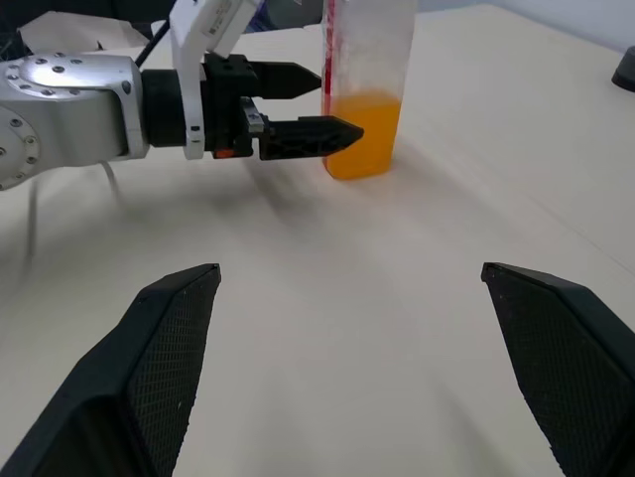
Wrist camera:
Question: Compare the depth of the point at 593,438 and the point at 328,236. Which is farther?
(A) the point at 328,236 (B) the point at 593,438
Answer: (A) the point at 328,236

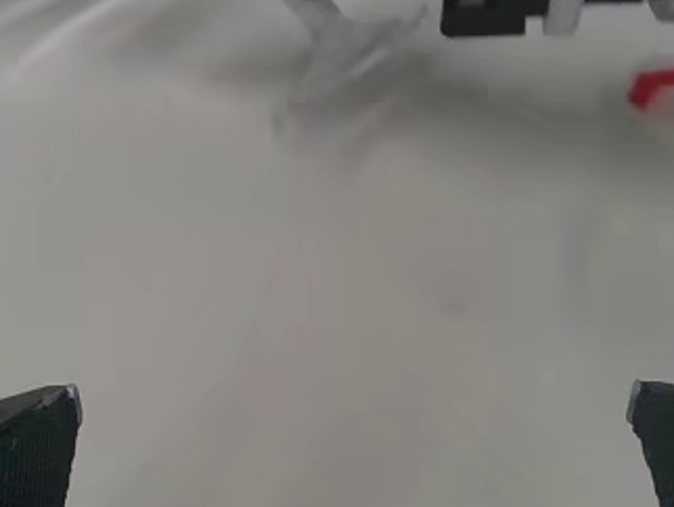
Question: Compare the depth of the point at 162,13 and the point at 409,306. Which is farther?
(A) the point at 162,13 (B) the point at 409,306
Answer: (A) the point at 162,13

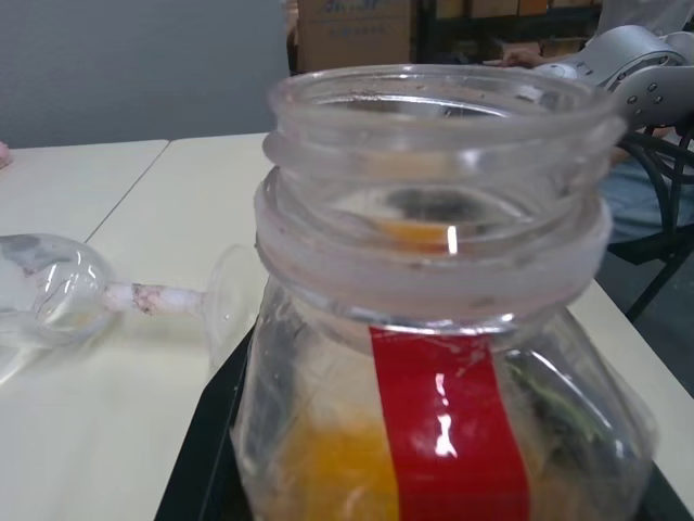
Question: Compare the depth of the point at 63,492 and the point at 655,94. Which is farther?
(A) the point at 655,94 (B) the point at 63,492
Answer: (A) the point at 655,94

